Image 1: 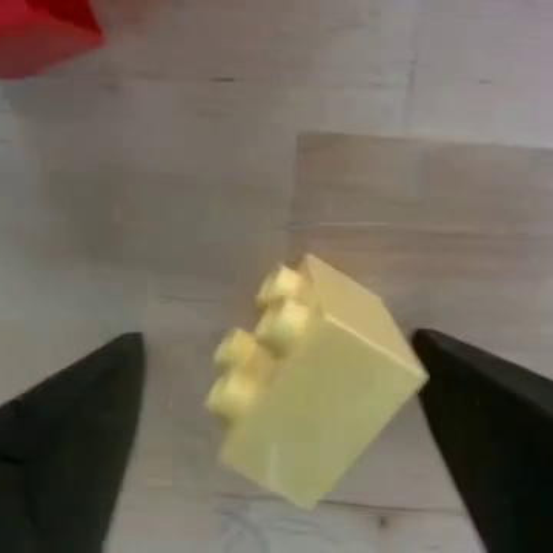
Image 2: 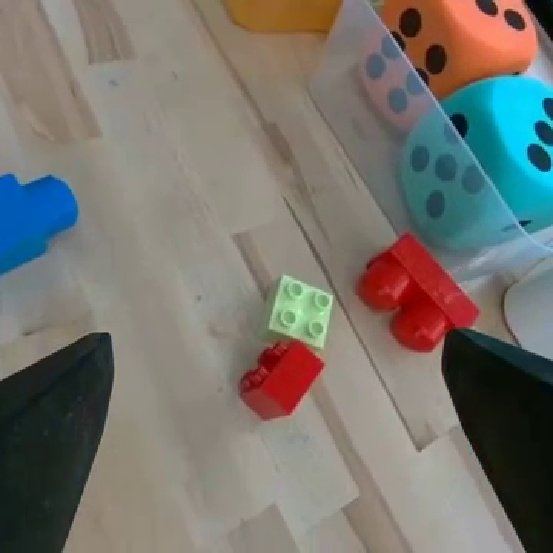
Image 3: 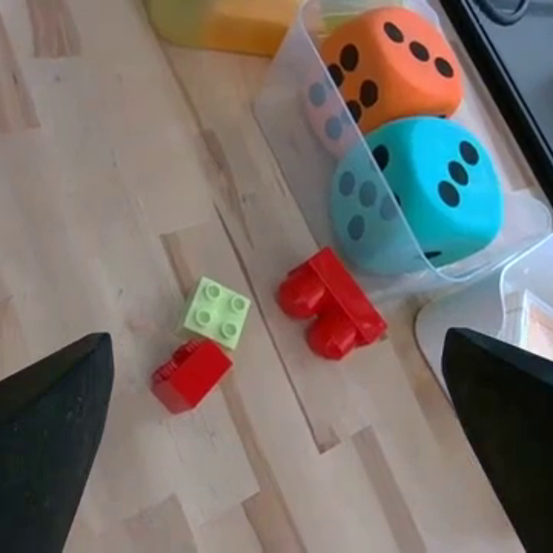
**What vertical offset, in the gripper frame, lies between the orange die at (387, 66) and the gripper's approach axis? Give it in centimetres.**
Up by 6.8 centimeters

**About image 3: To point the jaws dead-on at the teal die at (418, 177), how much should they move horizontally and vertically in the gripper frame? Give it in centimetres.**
Right by 8.9 centimeters, up by 0.7 centimeters

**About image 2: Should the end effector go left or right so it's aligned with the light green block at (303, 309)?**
Right

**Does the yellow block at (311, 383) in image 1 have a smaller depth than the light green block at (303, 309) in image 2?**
Yes

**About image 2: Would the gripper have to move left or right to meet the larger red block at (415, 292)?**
Right

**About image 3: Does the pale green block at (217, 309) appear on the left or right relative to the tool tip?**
Left

